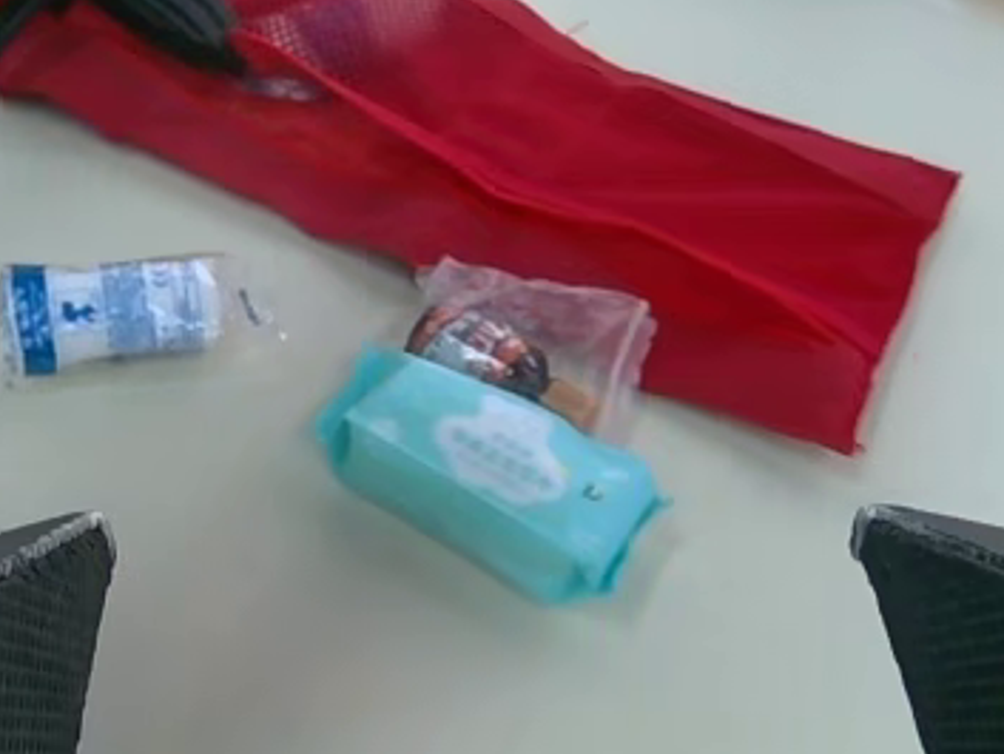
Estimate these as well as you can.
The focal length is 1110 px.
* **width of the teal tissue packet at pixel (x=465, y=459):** 5 cm.
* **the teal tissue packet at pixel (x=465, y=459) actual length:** 9 cm.
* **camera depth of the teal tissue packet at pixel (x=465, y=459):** 31 cm.
